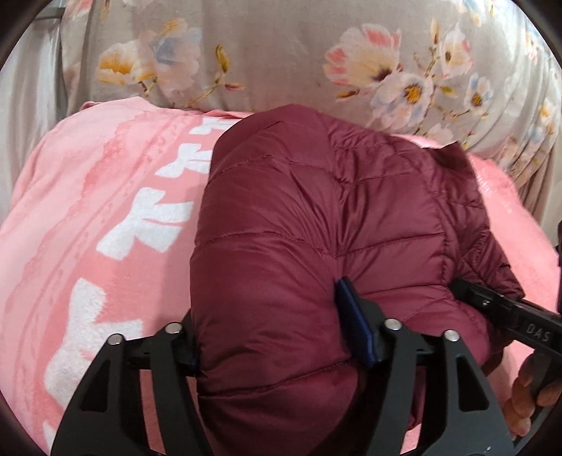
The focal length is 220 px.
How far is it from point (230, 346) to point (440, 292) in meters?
0.139

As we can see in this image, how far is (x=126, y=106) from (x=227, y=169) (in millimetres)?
439

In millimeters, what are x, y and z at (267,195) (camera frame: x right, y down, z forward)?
(-8, -17, 116)

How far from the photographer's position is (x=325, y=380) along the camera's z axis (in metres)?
0.067

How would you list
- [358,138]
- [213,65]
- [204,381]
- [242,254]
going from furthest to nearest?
[213,65] > [358,138] > [242,254] > [204,381]

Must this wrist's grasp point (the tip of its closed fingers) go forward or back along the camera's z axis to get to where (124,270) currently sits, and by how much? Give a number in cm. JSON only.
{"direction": "forward", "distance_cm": 2.2}

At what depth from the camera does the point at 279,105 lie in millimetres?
458

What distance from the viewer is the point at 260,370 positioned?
0.210 ft

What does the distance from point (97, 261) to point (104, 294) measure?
0.134 feet

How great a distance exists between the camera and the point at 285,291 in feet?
0.285

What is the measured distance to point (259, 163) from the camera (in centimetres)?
13.2

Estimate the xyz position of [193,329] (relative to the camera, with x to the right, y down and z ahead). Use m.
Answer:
(-0.038, 0.043, 0.080)

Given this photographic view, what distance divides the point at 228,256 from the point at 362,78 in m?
0.494

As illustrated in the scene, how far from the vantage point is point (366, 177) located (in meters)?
0.156

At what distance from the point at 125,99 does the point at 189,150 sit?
11.24 inches

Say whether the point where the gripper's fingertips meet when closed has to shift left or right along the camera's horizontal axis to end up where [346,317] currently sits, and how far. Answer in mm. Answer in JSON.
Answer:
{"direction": "right", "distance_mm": 31}

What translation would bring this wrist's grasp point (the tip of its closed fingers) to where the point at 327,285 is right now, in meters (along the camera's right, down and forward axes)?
(0.024, -0.006, -0.025)

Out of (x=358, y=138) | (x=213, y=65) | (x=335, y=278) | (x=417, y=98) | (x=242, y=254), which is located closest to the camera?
(x=242, y=254)

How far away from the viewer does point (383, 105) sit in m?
0.441

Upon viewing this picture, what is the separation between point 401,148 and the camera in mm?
183

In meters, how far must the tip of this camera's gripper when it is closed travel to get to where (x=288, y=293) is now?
0.044

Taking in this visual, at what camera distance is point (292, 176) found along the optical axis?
13.0cm

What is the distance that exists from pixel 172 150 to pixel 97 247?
0.745 feet

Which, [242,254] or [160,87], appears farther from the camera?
[160,87]

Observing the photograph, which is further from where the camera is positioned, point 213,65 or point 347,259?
point 213,65

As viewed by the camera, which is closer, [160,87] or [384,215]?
[384,215]

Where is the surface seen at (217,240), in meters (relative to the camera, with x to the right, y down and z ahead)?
(-0.031, 0.006, 0.102)
